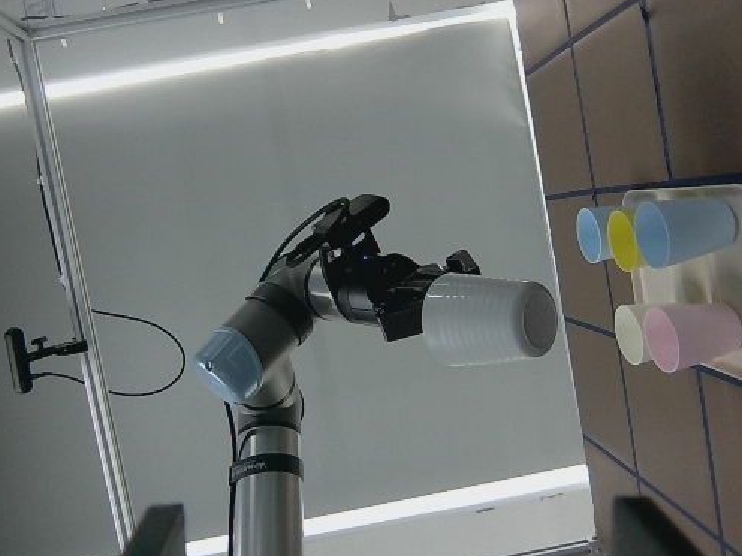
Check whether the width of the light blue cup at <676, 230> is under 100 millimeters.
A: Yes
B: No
A

